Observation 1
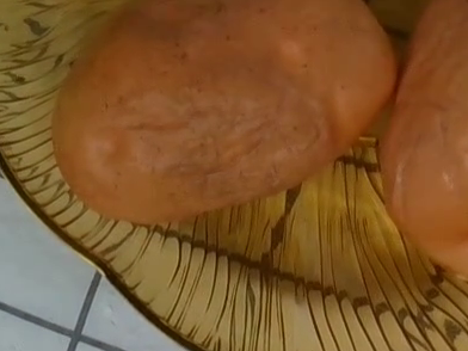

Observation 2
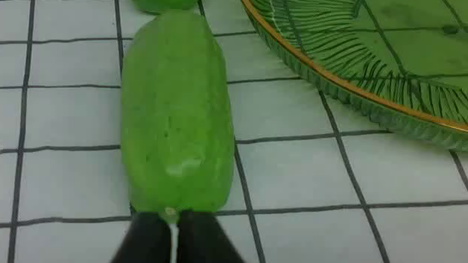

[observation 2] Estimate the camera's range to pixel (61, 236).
255 mm
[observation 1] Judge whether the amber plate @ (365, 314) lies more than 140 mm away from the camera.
yes
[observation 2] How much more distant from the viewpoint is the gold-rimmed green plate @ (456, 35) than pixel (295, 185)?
92 mm
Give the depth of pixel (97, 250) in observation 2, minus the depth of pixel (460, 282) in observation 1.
-79 mm
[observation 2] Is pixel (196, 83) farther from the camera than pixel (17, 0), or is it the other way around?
pixel (17, 0)
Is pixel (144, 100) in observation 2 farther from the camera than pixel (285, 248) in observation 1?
no
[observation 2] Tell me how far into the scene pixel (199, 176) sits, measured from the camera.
240 mm
